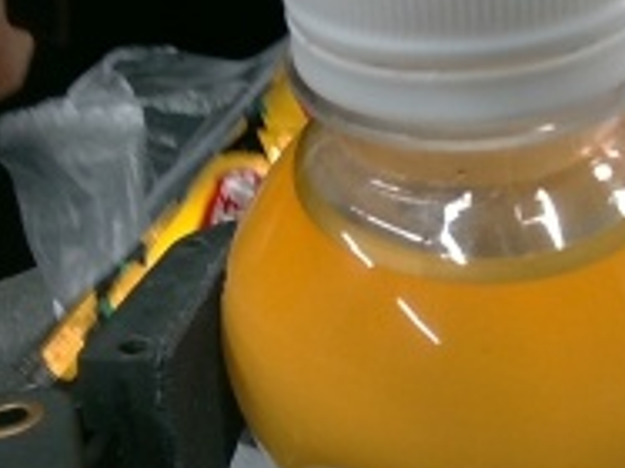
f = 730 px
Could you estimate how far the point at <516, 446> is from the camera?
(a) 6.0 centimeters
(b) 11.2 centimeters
a

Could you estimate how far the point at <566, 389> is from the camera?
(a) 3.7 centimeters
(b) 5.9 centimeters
b

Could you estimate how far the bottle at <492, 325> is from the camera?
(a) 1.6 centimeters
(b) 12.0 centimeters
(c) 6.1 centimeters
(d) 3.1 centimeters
c

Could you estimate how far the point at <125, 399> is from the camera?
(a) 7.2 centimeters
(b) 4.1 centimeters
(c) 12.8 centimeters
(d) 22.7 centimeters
a

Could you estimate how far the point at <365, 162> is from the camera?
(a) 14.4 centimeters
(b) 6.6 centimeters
b

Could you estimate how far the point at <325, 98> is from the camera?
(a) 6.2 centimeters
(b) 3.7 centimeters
a

